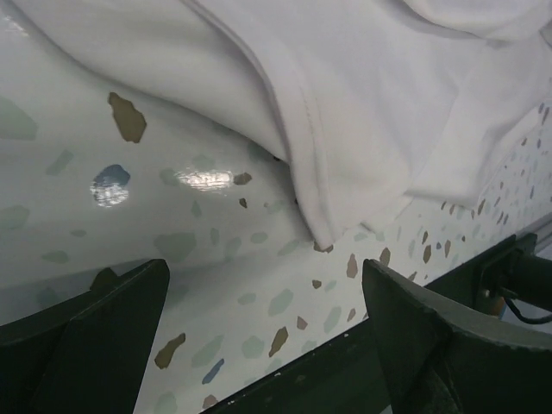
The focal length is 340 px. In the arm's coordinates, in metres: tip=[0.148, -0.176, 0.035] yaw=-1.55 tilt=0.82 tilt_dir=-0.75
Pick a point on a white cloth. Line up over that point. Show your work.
White cloth: at (388, 107)
Where the gripper would land: (230, 244)
Offset right in the picture ≈ 0.096 m
Offset up in the picture ≈ 0.067 m
Picture right, in the arm's axes = (cos(yaw), sin(yaw)) = (cos(-1.55), sin(-1.55)) = (0.021, -1.000)
Picture up, in the arm's axes = (-sin(yaw), cos(yaw)) = (1.000, 0.021)
Move = offset right × picture right + offset up × picture up = 0.096 × (0.021, -1.000) + 0.067 × (1.000, 0.021) = (0.069, -0.095) m
Target = tip + move = (0.148, -0.176) + (0.069, -0.095) = (0.217, -0.271) m
Distance to move = √(0.069² + (-0.095)²) = 0.117 m
Lined up to begin with (within 0.02 m)? 0.117 ≥ 0.02, so no
